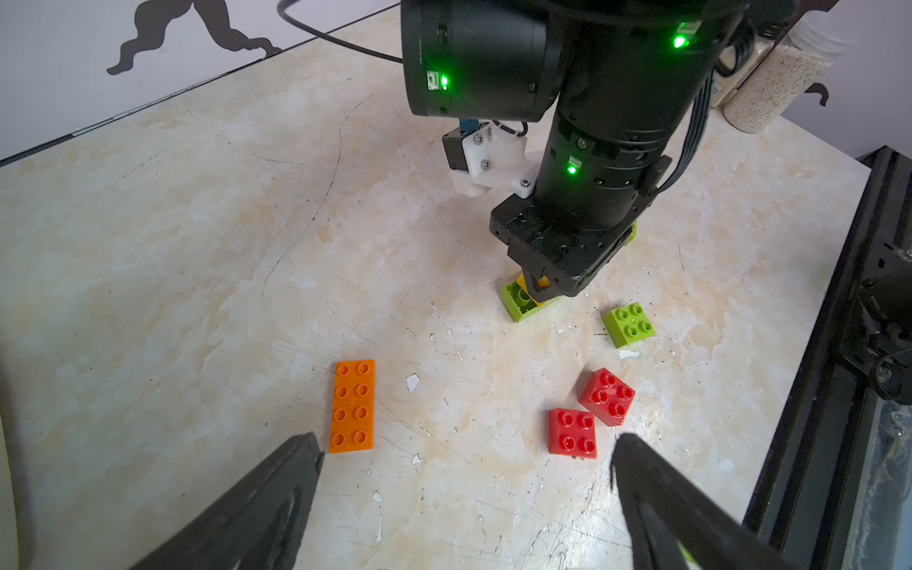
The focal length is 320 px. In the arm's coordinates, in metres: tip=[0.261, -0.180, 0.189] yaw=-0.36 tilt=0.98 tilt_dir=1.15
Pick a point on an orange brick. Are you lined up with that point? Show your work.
Orange brick: pixel (353, 393)
Where the gripper would land if it went straight down: (442, 458)
Gap right in the image ≈ -0.073 m
Gap up in the image ≈ 0.044 m
Image right, in the arm's axes = (cos(yaw), sin(yaw)) = (cos(-0.36), sin(-0.36)) = (0.936, -0.352)
Image up, in the arm's axes = (-sin(yaw), cos(yaw)) = (0.352, 0.936)
Move = gap right × image right + gap up × image up = -0.073 × (0.936, -0.352) + 0.044 × (0.352, 0.936) = (-0.053, 0.067) m
Target = tip + move = (0.261, -0.180) + (-0.053, 0.067) = (0.208, -0.113) m
Length of the move = √((-0.053)² + 0.067²) = 0.085 m
Lined up (within 0.02 m)? 0.085 ≥ 0.02, so no
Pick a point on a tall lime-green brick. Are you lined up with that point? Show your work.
Tall lime-green brick: pixel (628, 325)
Where the gripper would land if it went straight down: (442, 458)
Gap right in the image ≈ 0.171 m
Gap up in the image ≈ 0.101 m
Image right, in the arm's axes = (cos(yaw), sin(yaw)) = (cos(-0.36), sin(-0.36)) = (0.936, -0.352)
Image up, in the arm's axes = (-sin(yaw), cos(yaw)) = (0.352, 0.936)
Move = gap right × image right + gap up × image up = 0.171 × (0.936, -0.352) + 0.101 × (0.352, 0.936) = (0.196, 0.034) m
Target = tip + move = (0.261, -0.180) + (0.196, 0.034) = (0.457, -0.146) m
Length of the move = √(0.196² + 0.034²) = 0.199 m
Lined up (within 0.02 m)? 0.199 ≥ 0.02, so no
